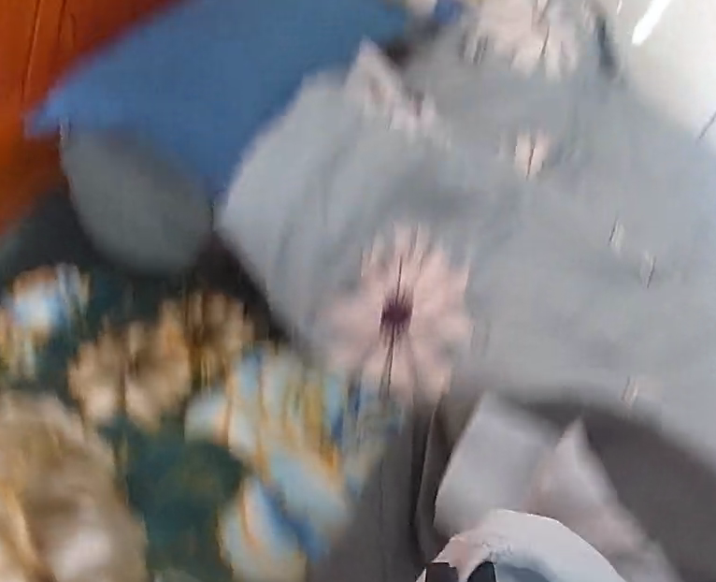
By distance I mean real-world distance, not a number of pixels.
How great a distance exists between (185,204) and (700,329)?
0.473 metres

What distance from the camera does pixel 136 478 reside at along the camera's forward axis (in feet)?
1.115

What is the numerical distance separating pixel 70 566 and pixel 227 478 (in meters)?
0.120

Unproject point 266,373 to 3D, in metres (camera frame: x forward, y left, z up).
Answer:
(0.414, 0.067, -0.058)

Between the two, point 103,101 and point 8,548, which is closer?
point 8,548

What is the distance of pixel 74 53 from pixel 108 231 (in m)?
0.195

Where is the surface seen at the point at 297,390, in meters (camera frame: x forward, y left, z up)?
(0.407, 0.044, -0.070)

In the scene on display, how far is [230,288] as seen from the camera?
18.43 inches

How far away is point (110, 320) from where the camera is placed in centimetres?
42.2

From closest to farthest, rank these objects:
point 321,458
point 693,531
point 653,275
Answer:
point 693,531, point 321,458, point 653,275

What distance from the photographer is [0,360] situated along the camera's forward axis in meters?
0.374

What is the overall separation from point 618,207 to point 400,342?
0.359m

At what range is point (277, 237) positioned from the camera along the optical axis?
42.0 cm

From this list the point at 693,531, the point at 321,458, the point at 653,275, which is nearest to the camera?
the point at 693,531

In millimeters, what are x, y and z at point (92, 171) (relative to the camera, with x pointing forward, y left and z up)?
(409, 206, 101)

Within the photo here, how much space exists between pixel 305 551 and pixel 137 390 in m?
0.164

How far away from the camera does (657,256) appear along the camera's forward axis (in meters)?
0.564

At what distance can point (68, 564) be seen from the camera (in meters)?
0.288

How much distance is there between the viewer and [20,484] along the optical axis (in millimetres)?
314

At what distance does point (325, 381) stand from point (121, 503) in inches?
6.67

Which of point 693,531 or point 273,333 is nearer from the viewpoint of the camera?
point 693,531

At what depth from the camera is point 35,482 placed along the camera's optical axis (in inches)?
12.52

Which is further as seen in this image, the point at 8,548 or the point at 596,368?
the point at 596,368
